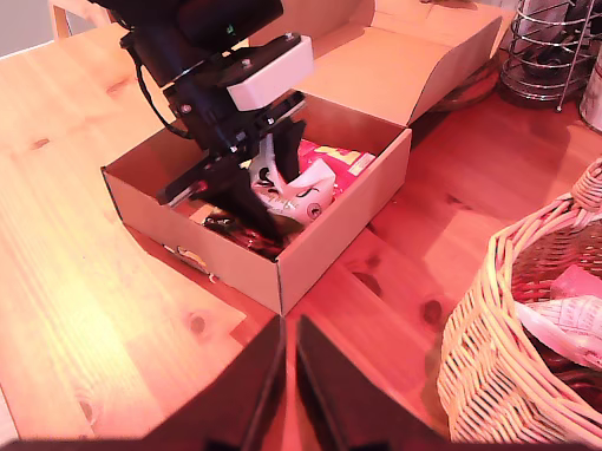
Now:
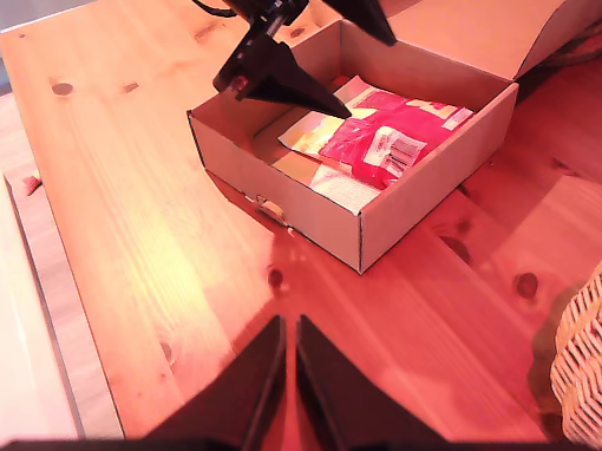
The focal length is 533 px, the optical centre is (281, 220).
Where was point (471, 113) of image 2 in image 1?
[373, 158]
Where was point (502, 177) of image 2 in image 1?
[405, 214]
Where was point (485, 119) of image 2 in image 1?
[385, 163]
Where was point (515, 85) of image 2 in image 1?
[408, 130]
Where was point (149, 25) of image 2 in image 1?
[59, 81]
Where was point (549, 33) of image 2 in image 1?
[434, 84]
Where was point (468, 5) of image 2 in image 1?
[363, 59]
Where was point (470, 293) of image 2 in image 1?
[383, 324]
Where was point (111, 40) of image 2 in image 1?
[20, 97]
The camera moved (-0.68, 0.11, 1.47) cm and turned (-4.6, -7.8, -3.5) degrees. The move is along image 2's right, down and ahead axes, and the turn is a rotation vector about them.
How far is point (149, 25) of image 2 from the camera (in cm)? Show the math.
Match in image 1: (59, 81)
Lens distortion: small
Without the rotation = (59, 81) rotated by (4.6, 7.8, 3.5) degrees = (146, 31)
Parallax in y = 31 - 25 = 6 px, too small to triangulate
Estimated depth ≈ 72.1 cm
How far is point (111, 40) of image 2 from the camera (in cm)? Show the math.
Match in image 1: (20, 97)
Lens distortion: small
Without the rotation = (20, 97) rotated by (4.6, 7.8, 3.5) degrees = (109, 46)
Parallax in y = 46 - 40 = 6 px, too small to triangulate
Estimated depth ≈ 70.4 cm
